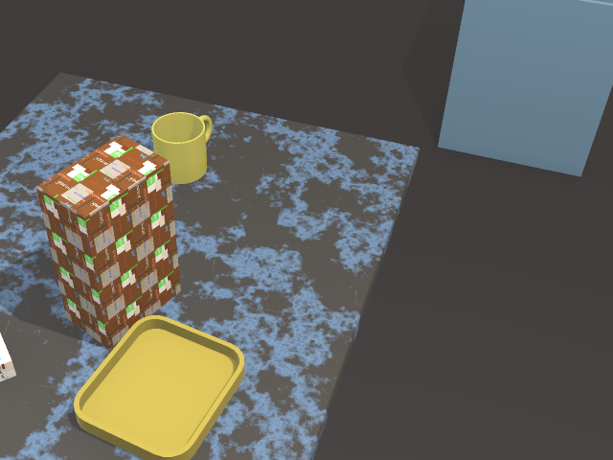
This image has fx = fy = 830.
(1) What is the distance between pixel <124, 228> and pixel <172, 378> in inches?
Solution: 8.2
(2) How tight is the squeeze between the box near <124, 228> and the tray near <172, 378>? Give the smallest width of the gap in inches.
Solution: 0.3
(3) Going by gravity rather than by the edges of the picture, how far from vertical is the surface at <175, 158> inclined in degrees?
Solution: 0
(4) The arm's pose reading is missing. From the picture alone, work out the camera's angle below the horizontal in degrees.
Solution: 43
